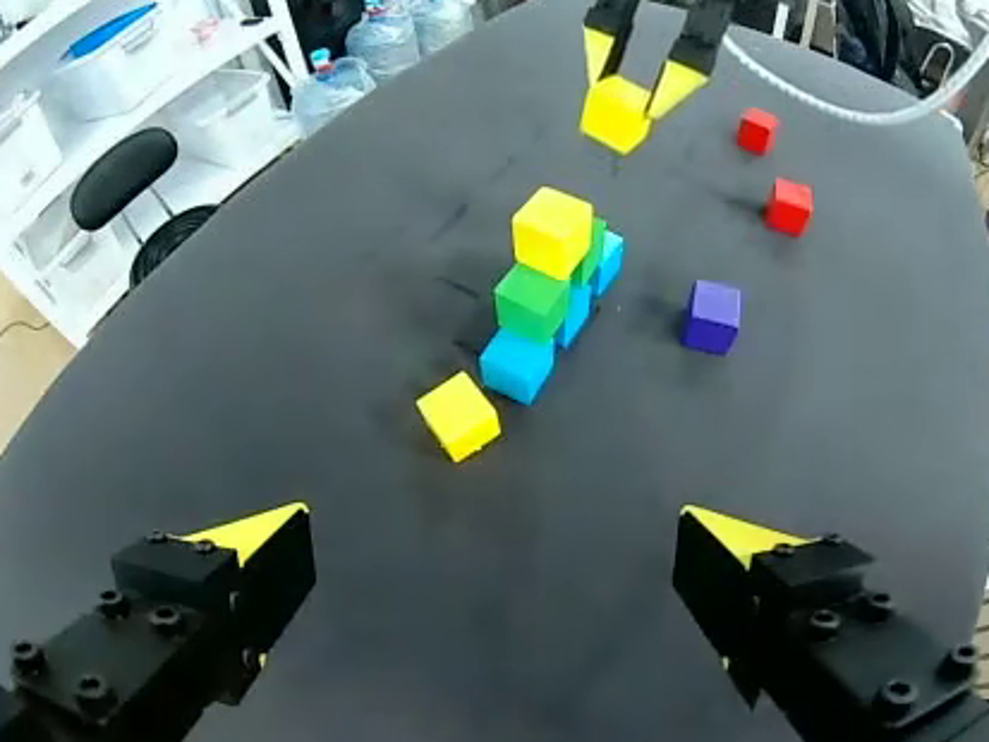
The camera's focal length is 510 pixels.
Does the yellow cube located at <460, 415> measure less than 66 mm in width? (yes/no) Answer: Yes
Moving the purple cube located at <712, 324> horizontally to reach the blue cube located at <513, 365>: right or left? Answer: Left
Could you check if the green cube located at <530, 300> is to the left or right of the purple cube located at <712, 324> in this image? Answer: Left
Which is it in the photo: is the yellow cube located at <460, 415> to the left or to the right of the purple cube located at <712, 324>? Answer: Left
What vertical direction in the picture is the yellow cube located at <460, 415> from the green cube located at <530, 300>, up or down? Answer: Down
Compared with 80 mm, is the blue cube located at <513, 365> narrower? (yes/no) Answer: Yes
